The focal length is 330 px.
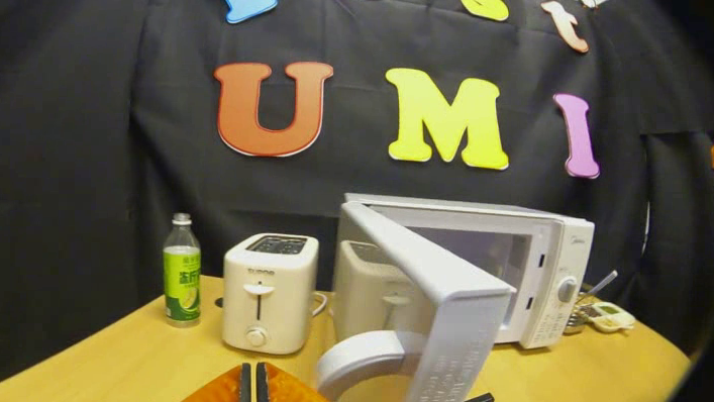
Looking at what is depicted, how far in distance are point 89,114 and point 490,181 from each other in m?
1.009

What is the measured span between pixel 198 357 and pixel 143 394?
0.364 ft

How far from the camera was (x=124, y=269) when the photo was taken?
0.635 m

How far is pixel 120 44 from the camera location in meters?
0.583

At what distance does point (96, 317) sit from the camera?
1.776 ft

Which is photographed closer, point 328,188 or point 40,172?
point 40,172

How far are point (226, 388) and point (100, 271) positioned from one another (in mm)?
725

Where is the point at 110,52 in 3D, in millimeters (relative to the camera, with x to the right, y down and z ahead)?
(-576, -458, 558)

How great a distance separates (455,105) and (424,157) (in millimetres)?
191

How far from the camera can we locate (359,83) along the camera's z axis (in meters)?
0.792

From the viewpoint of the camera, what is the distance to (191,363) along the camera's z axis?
32.2 cm

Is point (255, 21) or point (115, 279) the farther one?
point (255, 21)

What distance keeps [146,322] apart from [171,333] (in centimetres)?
5.9

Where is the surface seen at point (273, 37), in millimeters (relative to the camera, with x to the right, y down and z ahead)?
(-195, -518, 771)

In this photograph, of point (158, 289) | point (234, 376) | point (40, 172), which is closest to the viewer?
point (234, 376)

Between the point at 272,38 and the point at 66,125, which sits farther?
the point at 272,38

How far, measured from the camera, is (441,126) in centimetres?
80.7

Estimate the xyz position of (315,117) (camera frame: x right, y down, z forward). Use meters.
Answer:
(-0.093, -0.234, 0.772)

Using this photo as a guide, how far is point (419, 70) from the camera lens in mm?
811

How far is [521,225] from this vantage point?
414 millimetres

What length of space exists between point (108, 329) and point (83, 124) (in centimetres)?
53.1

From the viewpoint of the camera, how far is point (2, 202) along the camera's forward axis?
336mm

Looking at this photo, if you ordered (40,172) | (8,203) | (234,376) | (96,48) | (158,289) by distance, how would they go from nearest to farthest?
(234,376), (8,203), (40,172), (96,48), (158,289)
